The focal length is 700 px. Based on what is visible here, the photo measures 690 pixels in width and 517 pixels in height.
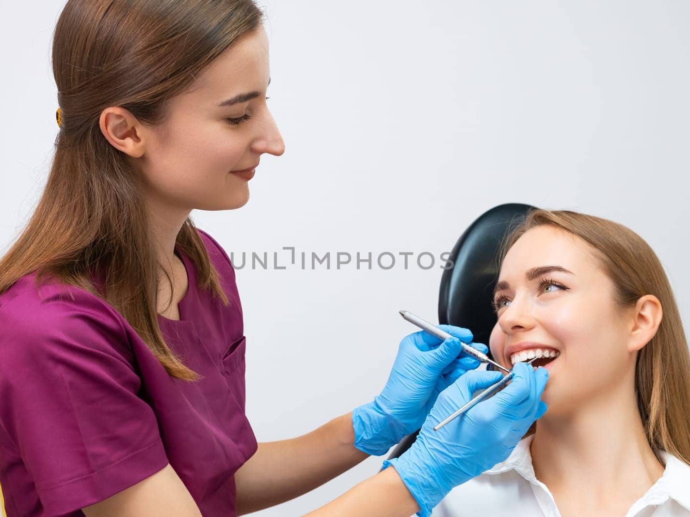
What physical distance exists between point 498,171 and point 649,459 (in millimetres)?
1165

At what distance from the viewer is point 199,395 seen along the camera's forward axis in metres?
1.12

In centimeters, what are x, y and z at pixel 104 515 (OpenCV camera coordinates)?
(-32, 34, 93)

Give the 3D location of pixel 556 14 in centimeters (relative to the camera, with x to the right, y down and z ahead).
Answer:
(67, -77, 220)

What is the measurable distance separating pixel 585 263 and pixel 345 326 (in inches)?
43.0

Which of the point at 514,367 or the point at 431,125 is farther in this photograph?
the point at 431,125

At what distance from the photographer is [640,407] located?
4.41ft

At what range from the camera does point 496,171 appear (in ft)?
7.32

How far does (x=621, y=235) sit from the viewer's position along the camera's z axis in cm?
132

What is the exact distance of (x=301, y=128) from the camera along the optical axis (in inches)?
88.5

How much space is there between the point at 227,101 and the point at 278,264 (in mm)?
1269

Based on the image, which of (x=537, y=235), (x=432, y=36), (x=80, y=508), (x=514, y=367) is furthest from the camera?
(x=432, y=36)

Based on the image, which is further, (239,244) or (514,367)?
(239,244)

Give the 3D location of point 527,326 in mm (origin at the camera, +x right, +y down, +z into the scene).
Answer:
(320, 120, 1224)

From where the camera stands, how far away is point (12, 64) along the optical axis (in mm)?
2315

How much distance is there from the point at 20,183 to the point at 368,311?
49.0 inches

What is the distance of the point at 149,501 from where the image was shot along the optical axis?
912 millimetres

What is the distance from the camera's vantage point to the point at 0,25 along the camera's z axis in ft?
7.57

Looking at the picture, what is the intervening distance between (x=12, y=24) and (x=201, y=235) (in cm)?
143

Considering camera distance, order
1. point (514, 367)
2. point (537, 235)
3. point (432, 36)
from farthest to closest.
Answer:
1. point (432, 36)
2. point (537, 235)
3. point (514, 367)

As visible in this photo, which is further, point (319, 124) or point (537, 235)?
point (319, 124)

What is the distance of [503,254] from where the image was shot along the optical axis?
58.1 inches

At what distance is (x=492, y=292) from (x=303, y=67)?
3.66 ft
